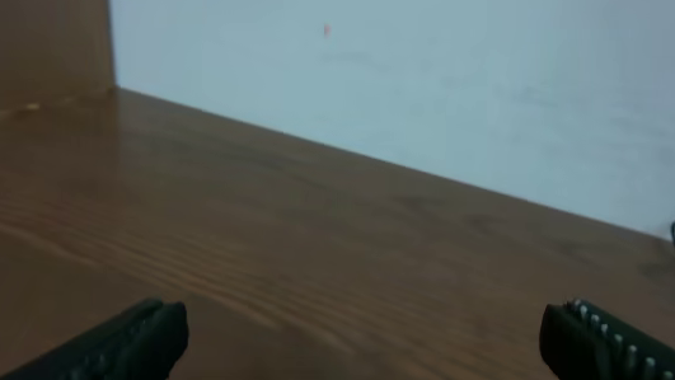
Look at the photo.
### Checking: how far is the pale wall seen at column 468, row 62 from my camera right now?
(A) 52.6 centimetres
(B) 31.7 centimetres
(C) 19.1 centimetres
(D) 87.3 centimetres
A

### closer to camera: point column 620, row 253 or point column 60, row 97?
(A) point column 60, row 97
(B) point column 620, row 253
B

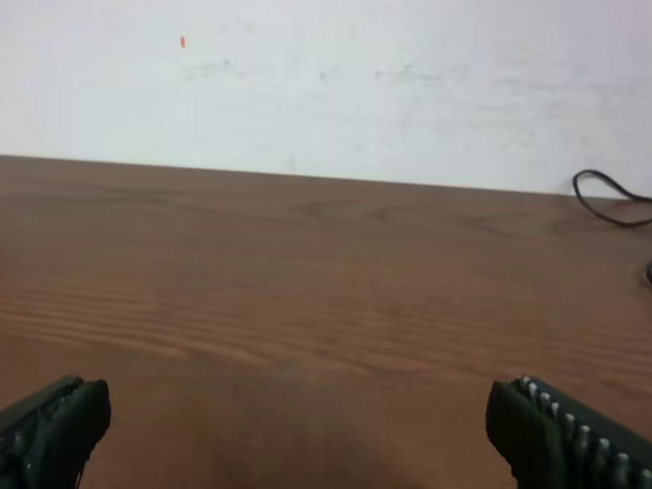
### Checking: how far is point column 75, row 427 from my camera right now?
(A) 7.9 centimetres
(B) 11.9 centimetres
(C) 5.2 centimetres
A

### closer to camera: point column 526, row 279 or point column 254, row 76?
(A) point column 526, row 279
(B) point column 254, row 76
A

